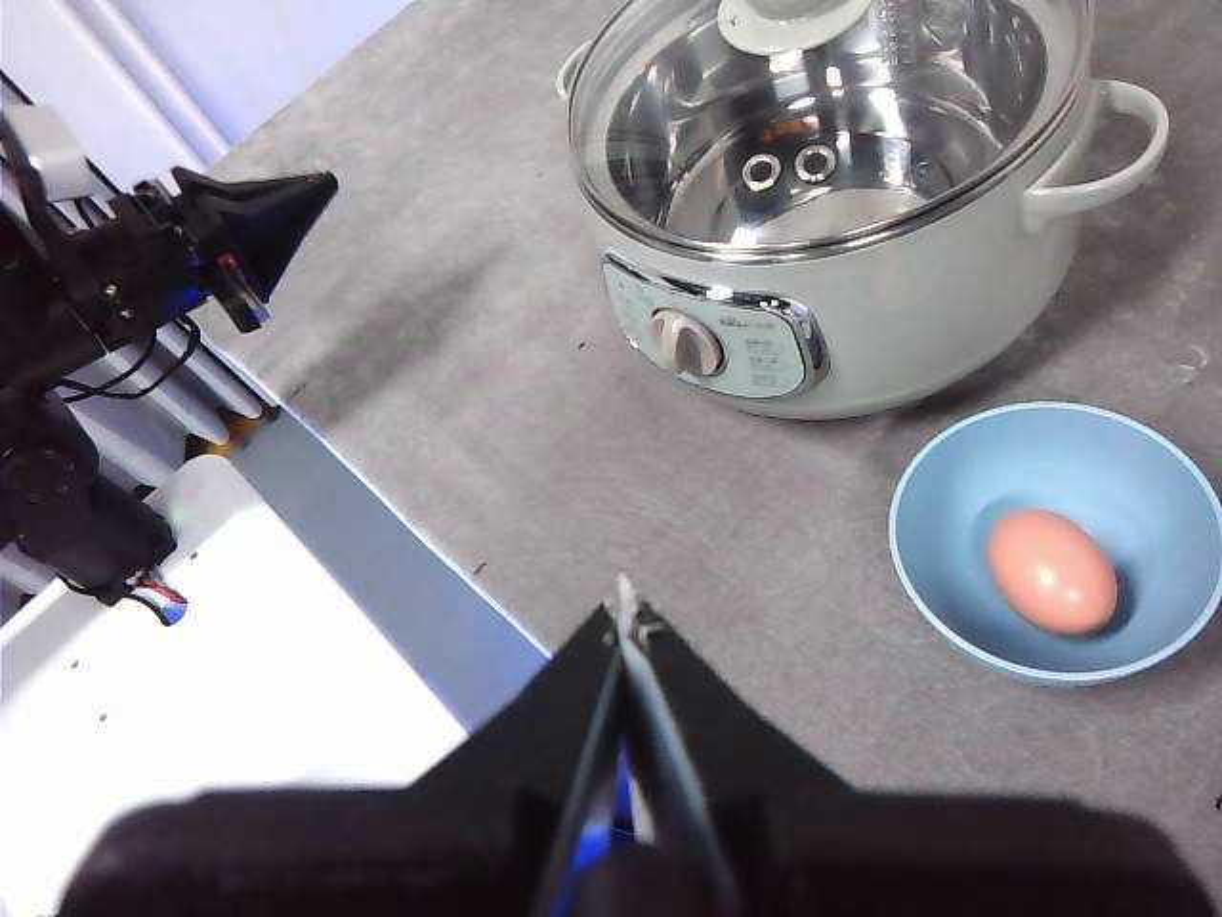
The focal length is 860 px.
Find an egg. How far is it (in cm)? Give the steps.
Pixel: (1051, 568)
Edge pixels: (1000, 520), (1103, 624)
Size in pixels = sqrt((1103 - 1000)^2 + (624 - 520)^2) = 146 px
Real size: about 5.8 cm
Depth = focal length * real size / size in pixels = 860 * 5.8 / 146 = 34.2 cm
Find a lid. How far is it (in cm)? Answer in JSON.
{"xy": [715, 148], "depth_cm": 48.2}
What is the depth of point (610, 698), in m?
0.105
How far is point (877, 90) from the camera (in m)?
0.474
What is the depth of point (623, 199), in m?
0.405
